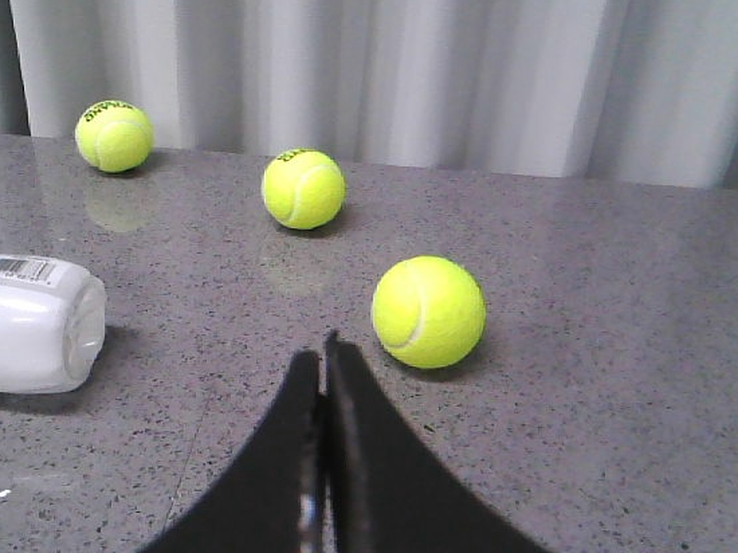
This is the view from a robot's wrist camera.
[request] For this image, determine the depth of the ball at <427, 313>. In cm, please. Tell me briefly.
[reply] From the lens, the ball at <427, 313> is about 36.7 centimetres away.
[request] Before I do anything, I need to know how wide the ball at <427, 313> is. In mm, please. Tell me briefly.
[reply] The ball at <427, 313> is approximately 67 millimetres in width.
